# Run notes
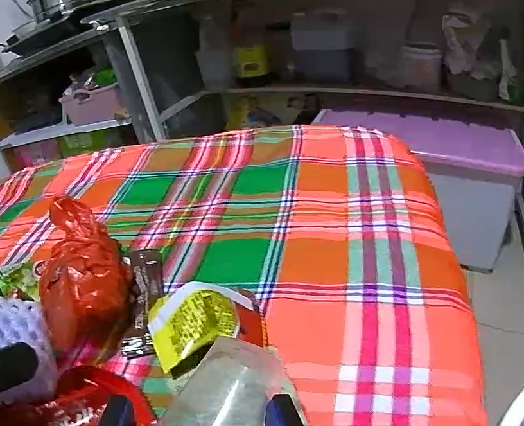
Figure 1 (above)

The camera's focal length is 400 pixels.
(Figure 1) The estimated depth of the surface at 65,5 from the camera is 99.8 cm.
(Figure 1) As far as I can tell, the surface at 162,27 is 102.8 cm from the camera.
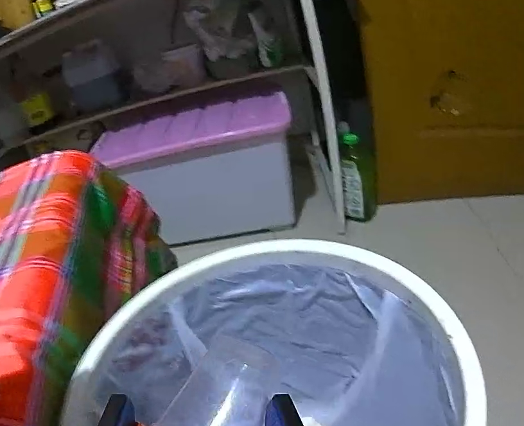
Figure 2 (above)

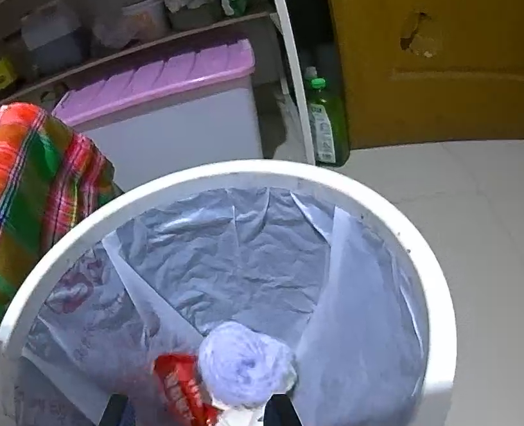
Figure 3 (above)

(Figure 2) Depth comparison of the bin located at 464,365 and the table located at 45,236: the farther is the table.
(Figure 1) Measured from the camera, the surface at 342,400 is 15.3 cm away.
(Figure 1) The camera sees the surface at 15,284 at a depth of 21.0 cm.
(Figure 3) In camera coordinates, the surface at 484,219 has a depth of 84.4 cm.
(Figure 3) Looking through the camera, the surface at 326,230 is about 24.4 cm away.
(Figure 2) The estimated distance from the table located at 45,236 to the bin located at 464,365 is 30.9 cm.
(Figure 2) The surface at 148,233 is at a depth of 48.5 cm.
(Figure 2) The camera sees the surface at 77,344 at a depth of 23.4 cm.
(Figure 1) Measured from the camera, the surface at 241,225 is 28.4 cm away.
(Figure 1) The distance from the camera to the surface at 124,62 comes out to 91.6 cm.
